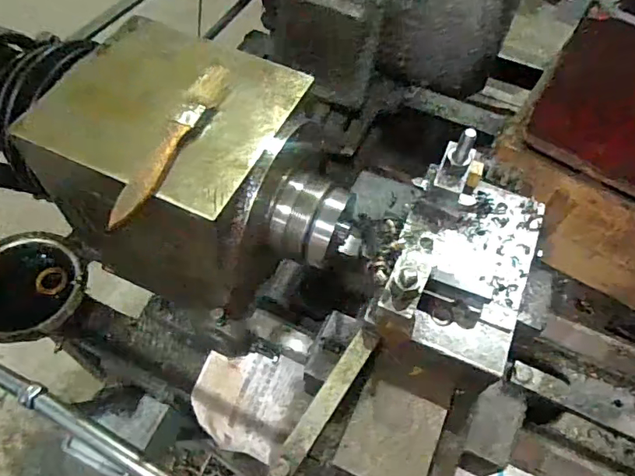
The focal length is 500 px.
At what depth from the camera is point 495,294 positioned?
41.3cm

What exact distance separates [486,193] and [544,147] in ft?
0.382

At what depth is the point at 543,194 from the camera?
561mm

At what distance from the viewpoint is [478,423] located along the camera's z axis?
413 millimetres

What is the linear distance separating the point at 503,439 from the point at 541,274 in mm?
169

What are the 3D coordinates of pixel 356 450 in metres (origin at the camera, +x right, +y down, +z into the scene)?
(0.030, 0.163, 0.384)

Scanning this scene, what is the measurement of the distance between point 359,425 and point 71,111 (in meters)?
0.321

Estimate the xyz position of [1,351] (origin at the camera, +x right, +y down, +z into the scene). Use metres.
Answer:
(-0.804, 0.291, 1.277)

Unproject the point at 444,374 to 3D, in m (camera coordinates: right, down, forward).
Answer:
(0.105, 0.113, 0.414)

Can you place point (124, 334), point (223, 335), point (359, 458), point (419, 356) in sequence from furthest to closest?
point (124, 334) → point (223, 335) → point (419, 356) → point (359, 458)

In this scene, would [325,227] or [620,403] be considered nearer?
[325,227]

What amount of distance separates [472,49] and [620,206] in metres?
0.232

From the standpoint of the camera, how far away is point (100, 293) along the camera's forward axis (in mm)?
617

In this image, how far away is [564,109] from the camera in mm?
489

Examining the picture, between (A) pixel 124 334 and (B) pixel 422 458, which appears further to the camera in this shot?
(A) pixel 124 334

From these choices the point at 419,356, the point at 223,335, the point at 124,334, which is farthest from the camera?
the point at 124,334

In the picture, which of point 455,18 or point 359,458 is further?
point 455,18

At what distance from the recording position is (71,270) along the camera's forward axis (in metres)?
0.588

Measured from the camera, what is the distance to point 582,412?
0.414m

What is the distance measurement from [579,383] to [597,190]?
0.649ft

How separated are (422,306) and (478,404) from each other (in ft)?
0.323

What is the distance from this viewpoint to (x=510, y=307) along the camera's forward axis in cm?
40.8

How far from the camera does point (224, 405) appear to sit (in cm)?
55.0
